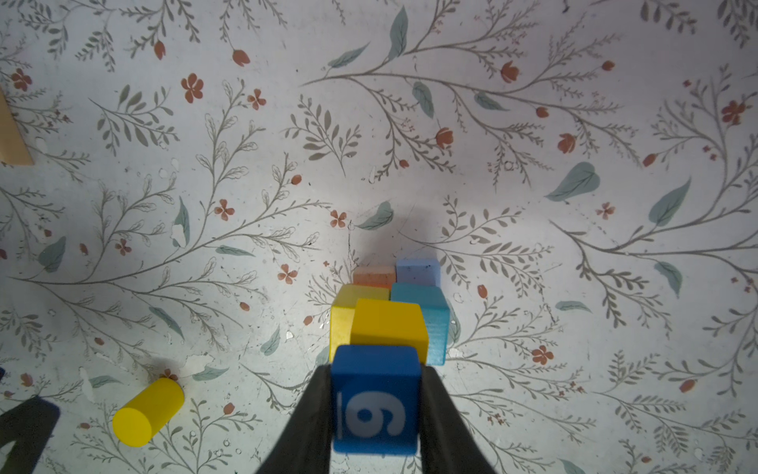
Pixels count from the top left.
- Would the blue cube at (417, 270) need a longer hook than the blue block at (375, 372) to pull it in to the camera?
- yes
- If this image loads line by line from the top down, which of the yellow cylinder at (151, 409) or the blue cube at (417, 270) appears on screen first?
- the blue cube
- Treated as a south-up map, would the blue block at (375, 372) lie to the north of the blue cube at (417, 270)?
- yes
- Looking at this photo, which side of the yellow cylinder at (151, 409) holds the blue cube at (417, 270), right or left?
- right
- Turned a quarter turn clockwise, would the blue cube at (417, 270) sit above the yellow cylinder at (151, 409) in the picture?
- no
